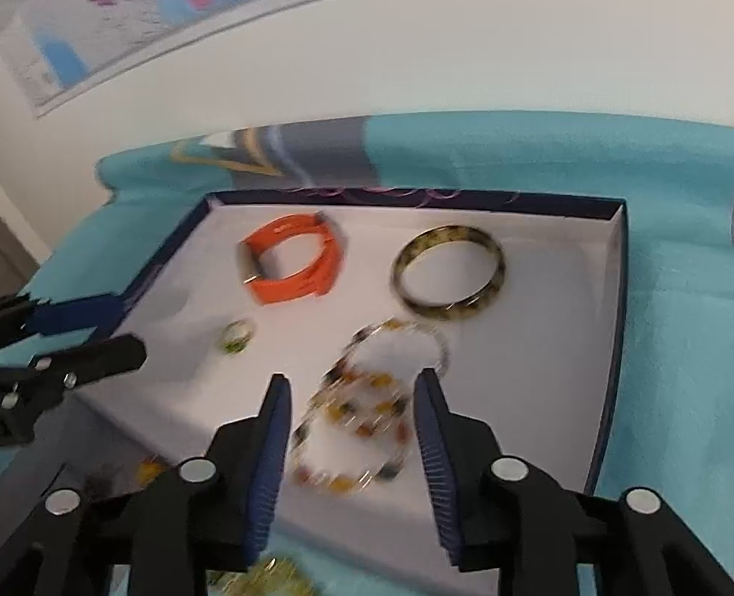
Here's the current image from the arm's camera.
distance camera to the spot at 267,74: 32.8cm.
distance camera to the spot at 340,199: 28.0cm.
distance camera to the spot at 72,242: 47.0cm.
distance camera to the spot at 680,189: 21.5cm.
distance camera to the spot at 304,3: 26.4cm.
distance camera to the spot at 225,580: 16.3cm.
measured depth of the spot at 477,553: 6.6cm.
